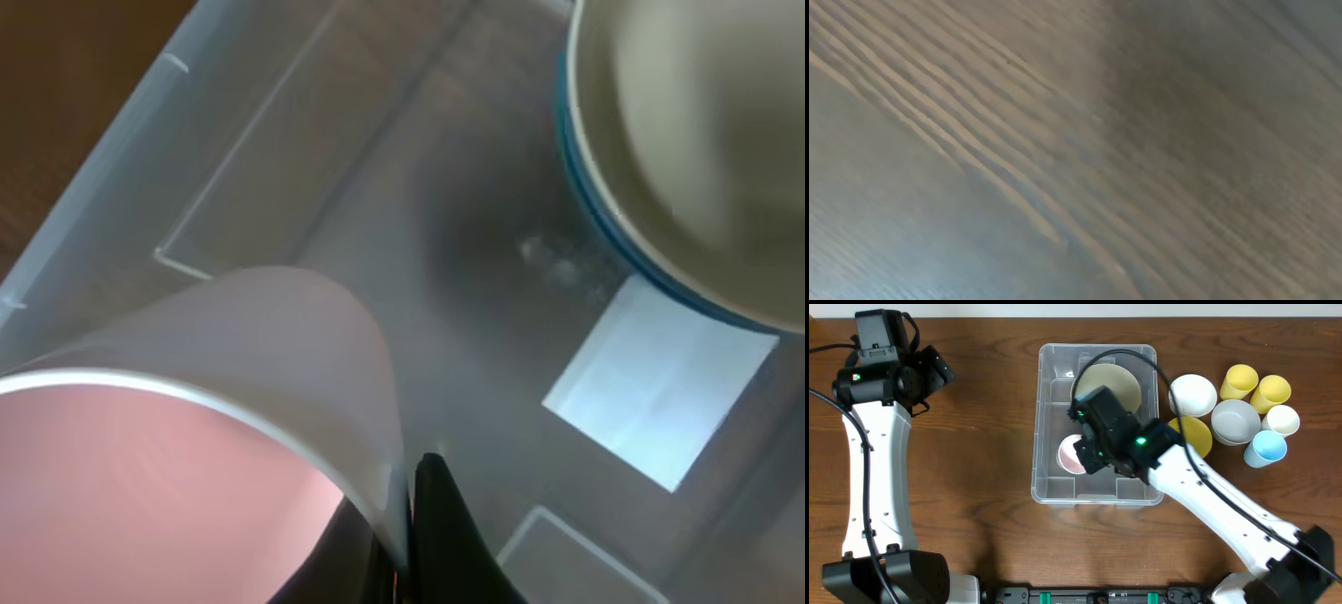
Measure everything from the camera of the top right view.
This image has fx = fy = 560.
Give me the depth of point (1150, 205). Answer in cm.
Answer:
Around 35.6 cm.
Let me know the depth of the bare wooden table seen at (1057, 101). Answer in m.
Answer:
Around 0.362 m.
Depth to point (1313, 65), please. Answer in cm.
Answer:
Around 37.9 cm.
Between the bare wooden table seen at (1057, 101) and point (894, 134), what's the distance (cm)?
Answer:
Around 10.3 cm.
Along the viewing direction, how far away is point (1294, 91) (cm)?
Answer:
Around 37.5 cm.
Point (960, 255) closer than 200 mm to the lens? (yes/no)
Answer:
No.
